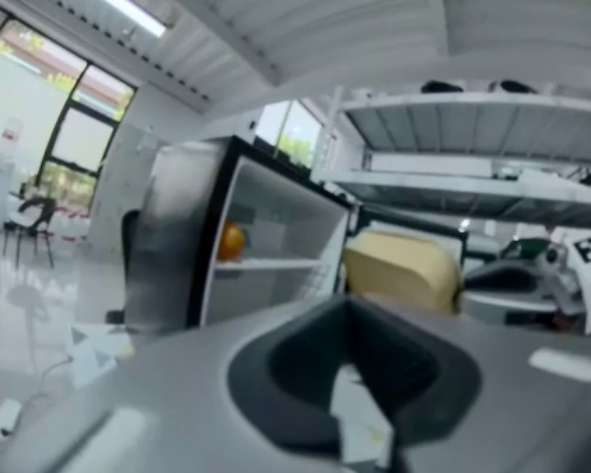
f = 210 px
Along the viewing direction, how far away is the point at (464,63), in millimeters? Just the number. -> 950
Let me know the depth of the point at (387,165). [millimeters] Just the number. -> 3272
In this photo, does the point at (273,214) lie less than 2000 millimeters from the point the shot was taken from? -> yes
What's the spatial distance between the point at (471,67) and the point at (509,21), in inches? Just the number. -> 19.9
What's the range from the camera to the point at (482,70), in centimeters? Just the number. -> 88.7
